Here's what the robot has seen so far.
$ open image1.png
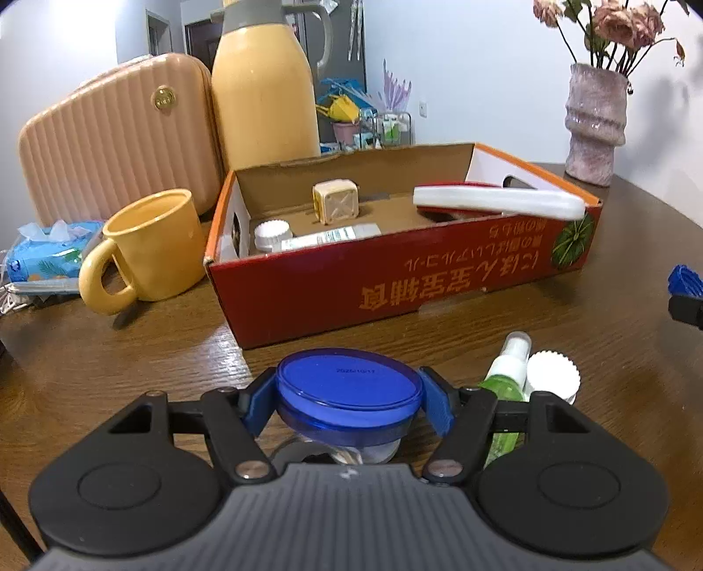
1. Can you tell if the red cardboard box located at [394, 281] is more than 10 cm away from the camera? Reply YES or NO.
YES
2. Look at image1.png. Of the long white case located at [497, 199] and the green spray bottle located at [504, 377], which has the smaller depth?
The green spray bottle is in front.
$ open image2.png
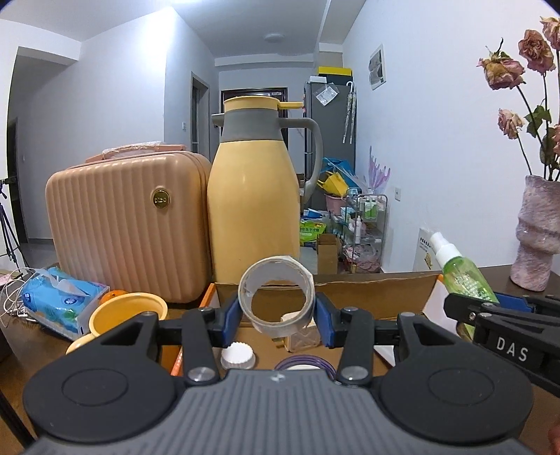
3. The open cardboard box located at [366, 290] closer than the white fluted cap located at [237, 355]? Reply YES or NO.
NO
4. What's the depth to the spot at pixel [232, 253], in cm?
It's 35.6 cm away.
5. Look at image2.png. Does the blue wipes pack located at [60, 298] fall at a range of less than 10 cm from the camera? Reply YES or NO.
NO
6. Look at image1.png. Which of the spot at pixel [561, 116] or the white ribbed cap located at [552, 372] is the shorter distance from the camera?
That would be the white ribbed cap located at [552, 372].
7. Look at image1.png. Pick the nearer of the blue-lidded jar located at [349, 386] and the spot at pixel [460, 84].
the blue-lidded jar located at [349, 386]
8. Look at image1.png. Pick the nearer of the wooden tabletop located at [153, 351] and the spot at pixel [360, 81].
the wooden tabletop located at [153, 351]
